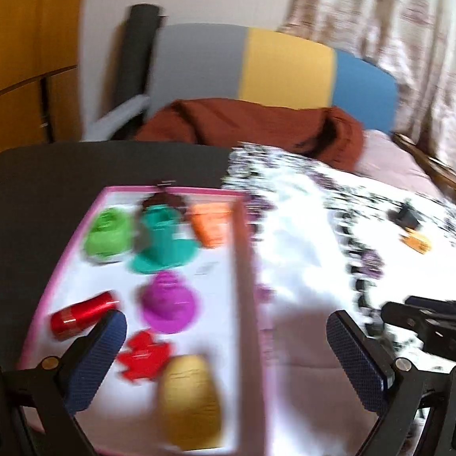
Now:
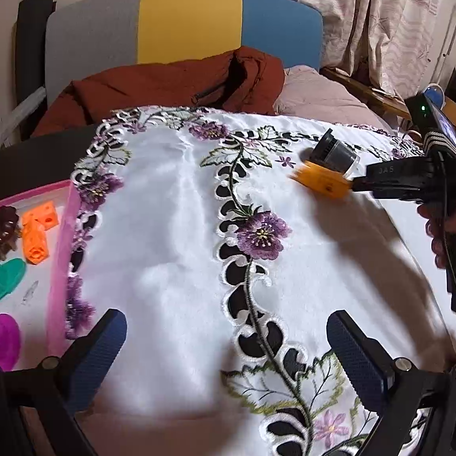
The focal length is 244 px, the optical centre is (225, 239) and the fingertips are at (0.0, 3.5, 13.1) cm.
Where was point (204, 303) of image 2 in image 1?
[343, 299]
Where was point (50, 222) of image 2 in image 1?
[223, 219]
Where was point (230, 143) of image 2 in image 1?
[340, 194]
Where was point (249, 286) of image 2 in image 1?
[367, 293]
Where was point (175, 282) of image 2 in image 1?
[325, 282]
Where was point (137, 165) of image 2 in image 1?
[280, 195]
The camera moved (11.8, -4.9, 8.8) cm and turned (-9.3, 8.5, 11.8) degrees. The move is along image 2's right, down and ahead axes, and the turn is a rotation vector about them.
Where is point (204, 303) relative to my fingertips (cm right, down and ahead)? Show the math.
Match in image 1: (343, 299)
Lens distortion: too large to triangulate
Depth by eye ≈ 18.4 cm
Right of the camera = (x - centre x) * depth / focal length = (204 - 225) * 18.4 / 244 = -1.6 cm
Down from the camera = (y - centre y) * depth / focal length = (303 - 239) * 18.4 / 244 = 4.8 cm
Offset = (right, down, depth) - fingertips = (-1.6, 4.8, 18.4) - (0.0, 3.5, 13.1) = (-1.6, 1.3, 5.3) cm
Between the fingers? no
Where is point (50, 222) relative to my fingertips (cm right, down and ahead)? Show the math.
Match in image 1: (223, 219)
Lens distortion: too large to triangulate
Depth by eye ≈ 20.2 cm
Right of the camera ≈ -17.9 cm
Down from the camera ≈ -1.8 cm
Offset = (right, down, depth) - fingertips = (-17.9, -1.8, 20.2) - (0.0, 3.5, 13.1) = (-17.9, -5.3, 7.1) cm
Between the fingers? no
